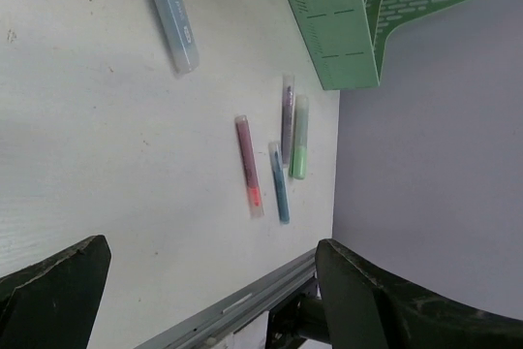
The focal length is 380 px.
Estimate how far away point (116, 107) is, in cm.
25.3
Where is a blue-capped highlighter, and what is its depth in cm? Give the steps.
Pixel: (187, 46)
Edge pixels: (161, 21), (186, 12)
Span in the image = √((186 - 161)² + (21 - 12)²) = 27 px
Real span ≈ 2.0 cm
Distance = focal length × real span / span in the image = 380 × 2.0 / 27 = 28.1 cm
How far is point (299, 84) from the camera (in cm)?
54.5
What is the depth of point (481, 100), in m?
0.685
